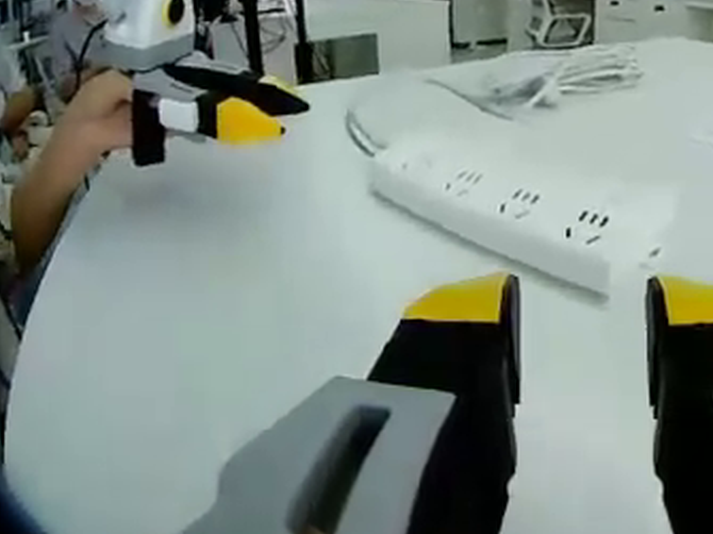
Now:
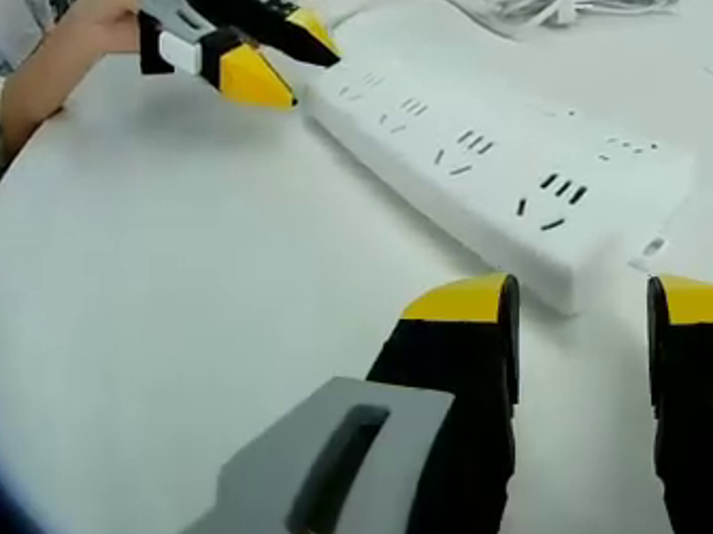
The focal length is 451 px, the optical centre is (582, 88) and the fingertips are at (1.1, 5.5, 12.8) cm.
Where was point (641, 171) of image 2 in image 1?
[640, 209]
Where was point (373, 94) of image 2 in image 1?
[430, 167]
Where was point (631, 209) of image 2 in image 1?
[626, 235]
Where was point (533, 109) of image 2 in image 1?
[536, 173]
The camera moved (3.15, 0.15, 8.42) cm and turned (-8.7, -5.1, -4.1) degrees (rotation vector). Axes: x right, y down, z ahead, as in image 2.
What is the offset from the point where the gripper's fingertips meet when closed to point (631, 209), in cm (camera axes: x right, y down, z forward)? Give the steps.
In image 1: (626, 235)
Lens distortion: too large to triangulate
Estimated depth: about 15.1 cm
Right of the camera: about 1.7 cm
Down from the camera: about 4.2 cm
From the fingertips = (right, down, depth) - fingertips = (1.7, 4.2, 15.1) - (1.1, 5.5, 12.8) = (0.6, -1.3, 2.3) cm
Between the fingers? no
